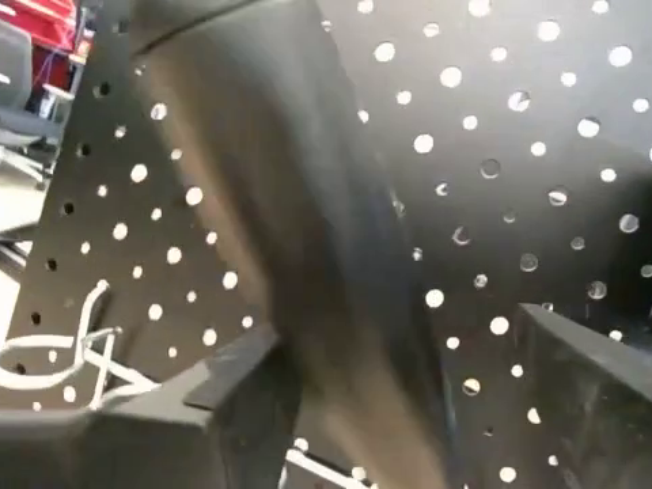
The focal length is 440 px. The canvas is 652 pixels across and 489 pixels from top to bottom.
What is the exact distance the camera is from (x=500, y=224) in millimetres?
135

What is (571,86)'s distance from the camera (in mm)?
129

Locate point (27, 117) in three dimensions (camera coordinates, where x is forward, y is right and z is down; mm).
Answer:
(3215, -2038, -875)

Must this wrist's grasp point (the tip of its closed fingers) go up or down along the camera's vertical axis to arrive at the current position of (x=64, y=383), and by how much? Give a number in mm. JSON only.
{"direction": "down", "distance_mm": 37}

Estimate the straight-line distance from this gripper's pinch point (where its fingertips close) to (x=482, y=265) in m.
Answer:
0.043

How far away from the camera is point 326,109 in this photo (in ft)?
0.245

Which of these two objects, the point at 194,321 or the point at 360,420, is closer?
the point at 360,420

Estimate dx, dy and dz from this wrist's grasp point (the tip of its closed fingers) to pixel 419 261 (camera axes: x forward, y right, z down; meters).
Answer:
(0.035, 0.009, -0.014)

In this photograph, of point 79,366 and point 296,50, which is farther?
point 79,366

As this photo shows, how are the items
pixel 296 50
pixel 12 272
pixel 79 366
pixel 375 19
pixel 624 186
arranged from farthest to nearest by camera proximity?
pixel 12 272 > pixel 79 366 > pixel 375 19 > pixel 624 186 > pixel 296 50

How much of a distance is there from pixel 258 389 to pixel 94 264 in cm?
13.5

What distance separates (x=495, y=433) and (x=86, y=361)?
0.156m

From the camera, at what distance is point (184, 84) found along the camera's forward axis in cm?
7.1

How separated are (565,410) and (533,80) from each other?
0.102 metres

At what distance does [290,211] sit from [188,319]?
0.340ft

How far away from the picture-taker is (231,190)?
7.7 centimetres

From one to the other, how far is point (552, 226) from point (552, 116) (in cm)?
3.5

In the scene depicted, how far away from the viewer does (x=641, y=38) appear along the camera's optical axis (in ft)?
0.404

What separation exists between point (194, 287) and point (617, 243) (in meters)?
0.142

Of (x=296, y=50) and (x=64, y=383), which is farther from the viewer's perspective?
(x=64, y=383)

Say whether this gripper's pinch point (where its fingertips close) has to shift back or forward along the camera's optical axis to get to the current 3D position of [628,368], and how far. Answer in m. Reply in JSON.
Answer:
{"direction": "back", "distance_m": 0.040}

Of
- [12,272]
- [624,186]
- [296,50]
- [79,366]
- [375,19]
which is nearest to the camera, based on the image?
[296,50]

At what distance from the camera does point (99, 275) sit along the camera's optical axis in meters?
0.178

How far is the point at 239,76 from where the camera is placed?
0.227 ft

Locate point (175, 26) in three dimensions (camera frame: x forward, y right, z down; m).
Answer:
(0.068, -0.022, -0.033)

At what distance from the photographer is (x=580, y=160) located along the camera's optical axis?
5.03 inches

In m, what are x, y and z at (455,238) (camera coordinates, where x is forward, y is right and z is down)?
(0.139, 0.042, -0.002)
